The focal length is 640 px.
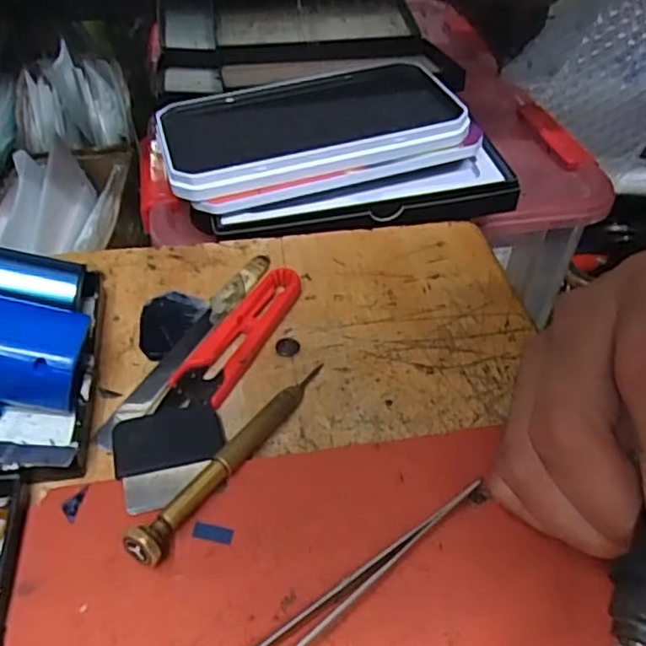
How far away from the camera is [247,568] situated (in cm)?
21.0

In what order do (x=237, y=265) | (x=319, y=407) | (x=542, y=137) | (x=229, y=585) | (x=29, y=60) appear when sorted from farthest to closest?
(x=29, y=60) > (x=542, y=137) > (x=237, y=265) > (x=319, y=407) > (x=229, y=585)

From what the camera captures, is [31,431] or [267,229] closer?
[31,431]

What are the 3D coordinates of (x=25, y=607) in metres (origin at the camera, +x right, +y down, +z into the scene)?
(-0.093, 0.089, 0.198)

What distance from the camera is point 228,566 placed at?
210 millimetres

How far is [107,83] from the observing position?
0.641 meters

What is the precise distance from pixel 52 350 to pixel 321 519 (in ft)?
0.387

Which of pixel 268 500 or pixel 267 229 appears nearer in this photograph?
pixel 268 500

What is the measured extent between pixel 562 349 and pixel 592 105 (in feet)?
1.380

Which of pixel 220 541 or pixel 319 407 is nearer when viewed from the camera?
pixel 220 541

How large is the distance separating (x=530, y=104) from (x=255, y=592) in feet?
1.437

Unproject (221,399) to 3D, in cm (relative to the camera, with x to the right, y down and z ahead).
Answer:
(-4.2, 3.1, 26.2)

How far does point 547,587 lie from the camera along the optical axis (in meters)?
0.207

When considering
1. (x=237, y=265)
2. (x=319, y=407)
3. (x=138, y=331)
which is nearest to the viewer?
(x=319, y=407)

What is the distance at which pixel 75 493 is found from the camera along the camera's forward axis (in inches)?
9.01

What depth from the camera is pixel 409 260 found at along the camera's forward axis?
333 mm

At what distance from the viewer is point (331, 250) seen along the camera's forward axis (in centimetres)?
33.7

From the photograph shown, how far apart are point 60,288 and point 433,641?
20.1 centimetres

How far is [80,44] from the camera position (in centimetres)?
64.3

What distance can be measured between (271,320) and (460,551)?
0.129 metres

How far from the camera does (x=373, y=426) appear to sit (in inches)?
10.16

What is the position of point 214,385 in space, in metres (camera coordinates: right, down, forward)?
(-0.045, 0.026, 0.267)

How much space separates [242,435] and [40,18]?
0.566m
